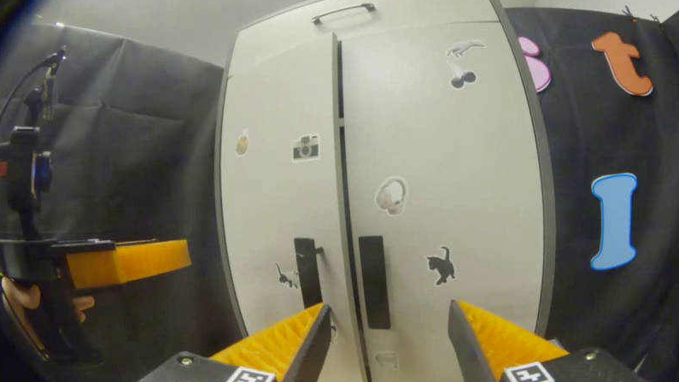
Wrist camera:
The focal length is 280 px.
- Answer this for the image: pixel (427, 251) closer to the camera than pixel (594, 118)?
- yes
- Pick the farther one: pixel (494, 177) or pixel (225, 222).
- pixel (225, 222)
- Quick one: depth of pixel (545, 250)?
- 234 millimeters
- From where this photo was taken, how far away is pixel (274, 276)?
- 343 millimeters
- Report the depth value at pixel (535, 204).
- 242 millimeters
